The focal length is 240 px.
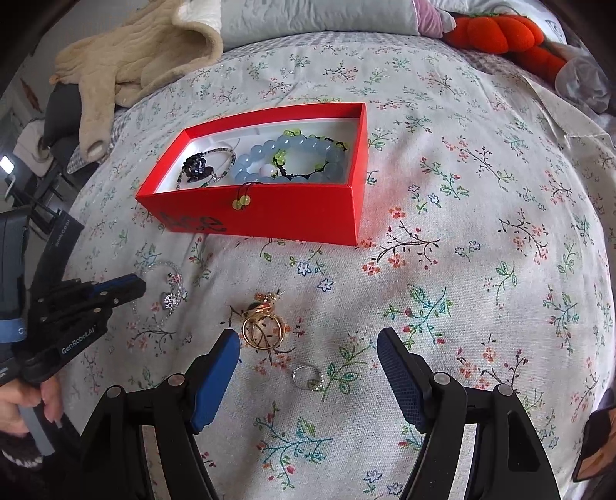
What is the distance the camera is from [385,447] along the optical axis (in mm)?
99

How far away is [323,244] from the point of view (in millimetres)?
158

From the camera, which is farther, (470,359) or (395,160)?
(395,160)

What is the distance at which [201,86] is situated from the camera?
346mm

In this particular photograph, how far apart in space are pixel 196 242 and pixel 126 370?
136mm

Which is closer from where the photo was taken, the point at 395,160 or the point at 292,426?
the point at 292,426

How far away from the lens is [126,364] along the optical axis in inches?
5.96

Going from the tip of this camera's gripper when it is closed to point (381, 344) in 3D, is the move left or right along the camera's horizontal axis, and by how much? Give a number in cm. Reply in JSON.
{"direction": "right", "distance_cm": 3.3}

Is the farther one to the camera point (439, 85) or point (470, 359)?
point (439, 85)

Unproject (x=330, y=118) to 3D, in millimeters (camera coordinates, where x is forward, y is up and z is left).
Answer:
(153, 116, -17)

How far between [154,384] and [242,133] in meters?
0.222

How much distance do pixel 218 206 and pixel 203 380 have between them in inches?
4.30

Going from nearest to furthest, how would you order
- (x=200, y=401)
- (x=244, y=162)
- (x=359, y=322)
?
(x=200, y=401)
(x=359, y=322)
(x=244, y=162)

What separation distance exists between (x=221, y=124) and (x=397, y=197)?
166mm

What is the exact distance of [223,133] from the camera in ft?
0.593

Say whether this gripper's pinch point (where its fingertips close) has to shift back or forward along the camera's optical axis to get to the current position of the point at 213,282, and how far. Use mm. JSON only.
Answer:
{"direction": "forward", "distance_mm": 34}

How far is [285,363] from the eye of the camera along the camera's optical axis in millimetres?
133

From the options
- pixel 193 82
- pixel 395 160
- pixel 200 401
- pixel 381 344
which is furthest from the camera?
pixel 193 82

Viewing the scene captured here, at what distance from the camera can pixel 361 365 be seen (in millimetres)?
125

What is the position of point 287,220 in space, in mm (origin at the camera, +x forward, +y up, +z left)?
(143, 31, 13)

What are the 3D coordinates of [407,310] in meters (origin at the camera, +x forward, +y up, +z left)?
(0.132, -0.023, -0.058)

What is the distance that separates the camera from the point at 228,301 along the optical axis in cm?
15.5

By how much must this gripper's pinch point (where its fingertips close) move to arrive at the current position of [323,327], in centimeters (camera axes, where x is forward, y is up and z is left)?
(0.9, 0.3, -0.8)

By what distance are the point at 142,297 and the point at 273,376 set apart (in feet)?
0.488

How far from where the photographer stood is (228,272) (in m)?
0.163

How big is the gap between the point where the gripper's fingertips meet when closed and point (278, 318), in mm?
27

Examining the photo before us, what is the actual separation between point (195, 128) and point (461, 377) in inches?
11.53
